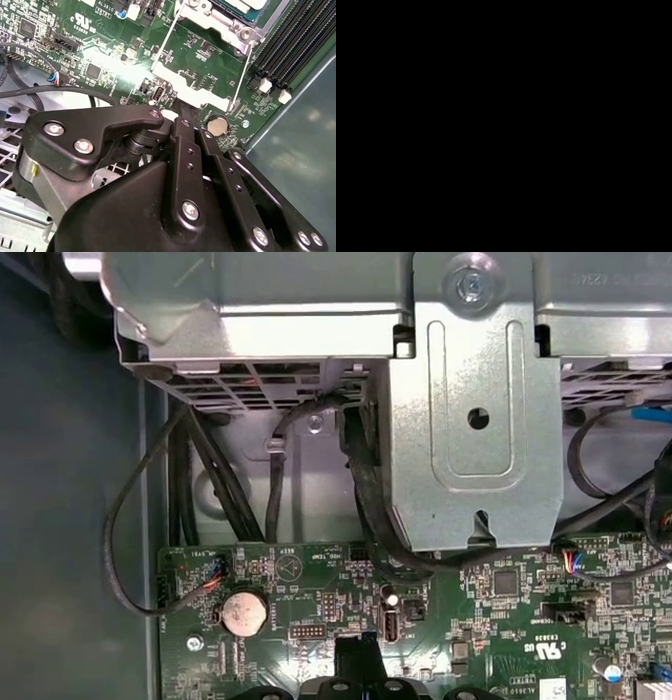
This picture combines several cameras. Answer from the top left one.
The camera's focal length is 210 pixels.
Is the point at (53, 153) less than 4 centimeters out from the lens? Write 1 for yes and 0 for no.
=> 0
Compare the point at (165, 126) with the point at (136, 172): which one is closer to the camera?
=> the point at (136, 172)
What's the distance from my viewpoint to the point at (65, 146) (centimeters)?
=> 6.6 centimeters
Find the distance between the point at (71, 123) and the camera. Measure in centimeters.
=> 7.7 centimeters
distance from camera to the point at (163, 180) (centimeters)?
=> 8.0 centimeters
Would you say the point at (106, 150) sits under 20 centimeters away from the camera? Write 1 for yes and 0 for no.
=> 1
